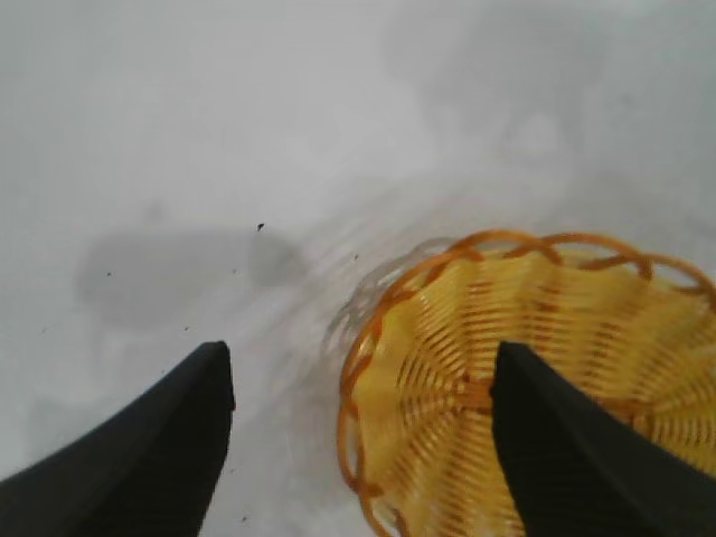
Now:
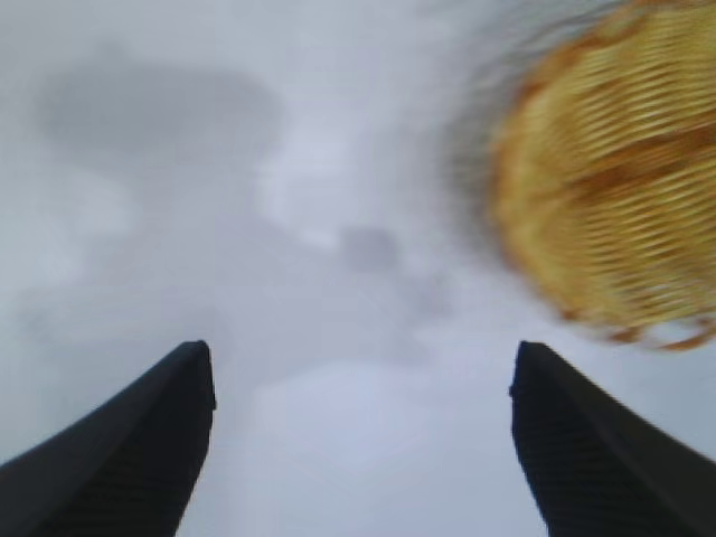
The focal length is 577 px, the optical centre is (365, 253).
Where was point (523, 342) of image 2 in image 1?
on the gripper
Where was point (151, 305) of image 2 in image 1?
out of view
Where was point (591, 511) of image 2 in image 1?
on the gripper
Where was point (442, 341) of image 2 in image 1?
out of view
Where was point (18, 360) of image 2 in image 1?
out of view
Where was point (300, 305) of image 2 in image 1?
out of view
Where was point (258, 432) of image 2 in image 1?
out of view
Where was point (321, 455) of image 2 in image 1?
out of view
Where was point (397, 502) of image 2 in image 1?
out of view
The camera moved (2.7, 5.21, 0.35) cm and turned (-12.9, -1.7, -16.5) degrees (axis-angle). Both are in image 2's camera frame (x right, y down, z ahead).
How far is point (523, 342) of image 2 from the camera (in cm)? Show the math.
In image 1: it moves with the camera, so can't triangulate
Depth by eye ≈ 12.0 cm
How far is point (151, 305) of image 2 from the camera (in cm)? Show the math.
In image 1: out of view, so can't triangulate
Depth by eye ≈ 26.1 cm
